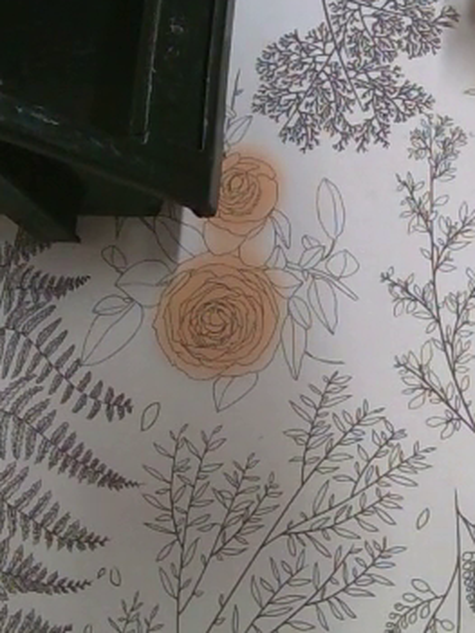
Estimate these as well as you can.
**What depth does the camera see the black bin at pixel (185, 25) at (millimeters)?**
203 mm

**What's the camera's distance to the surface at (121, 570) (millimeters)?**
204 mm

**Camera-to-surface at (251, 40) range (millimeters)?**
241 mm

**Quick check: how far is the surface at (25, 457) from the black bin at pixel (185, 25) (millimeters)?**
137 mm

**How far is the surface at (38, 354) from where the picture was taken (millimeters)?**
227 mm

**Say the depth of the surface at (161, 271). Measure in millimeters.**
226 mm

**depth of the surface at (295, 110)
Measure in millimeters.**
231 mm

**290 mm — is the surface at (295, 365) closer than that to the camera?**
yes

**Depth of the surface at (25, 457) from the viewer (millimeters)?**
219 mm

